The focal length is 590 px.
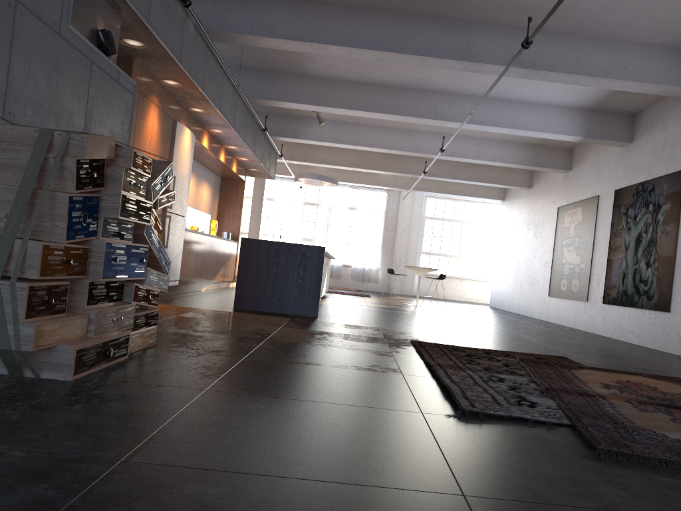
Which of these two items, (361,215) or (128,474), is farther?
(361,215)

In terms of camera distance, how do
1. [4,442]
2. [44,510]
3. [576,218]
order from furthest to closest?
[576,218] → [4,442] → [44,510]

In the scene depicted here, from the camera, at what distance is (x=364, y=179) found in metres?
19.0

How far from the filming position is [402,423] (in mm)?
2743

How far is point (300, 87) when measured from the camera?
10272 mm

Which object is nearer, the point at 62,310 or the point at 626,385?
the point at 62,310

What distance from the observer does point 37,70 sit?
146 inches

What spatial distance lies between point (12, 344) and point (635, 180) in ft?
32.6

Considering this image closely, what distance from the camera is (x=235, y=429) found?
2.35m

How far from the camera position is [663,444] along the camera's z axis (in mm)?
2782

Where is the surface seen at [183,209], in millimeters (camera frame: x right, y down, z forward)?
(-2677, -861, 8673)

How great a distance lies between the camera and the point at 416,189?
19009 mm

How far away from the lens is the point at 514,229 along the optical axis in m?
17.5

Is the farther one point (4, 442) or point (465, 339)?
point (465, 339)

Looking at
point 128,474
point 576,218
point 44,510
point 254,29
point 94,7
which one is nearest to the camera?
point 44,510

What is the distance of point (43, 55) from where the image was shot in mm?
3760

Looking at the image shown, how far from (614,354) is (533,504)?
5.99 m

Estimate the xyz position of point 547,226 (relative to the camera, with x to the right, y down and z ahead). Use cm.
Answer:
(448, -103, 1451)

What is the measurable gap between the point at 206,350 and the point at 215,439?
6.78 feet

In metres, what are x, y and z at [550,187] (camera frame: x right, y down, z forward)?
(4.59, -1.99, 14.58)

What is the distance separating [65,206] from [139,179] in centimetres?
75

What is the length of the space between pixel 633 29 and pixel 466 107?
3519 mm

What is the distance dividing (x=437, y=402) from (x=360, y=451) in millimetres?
1142
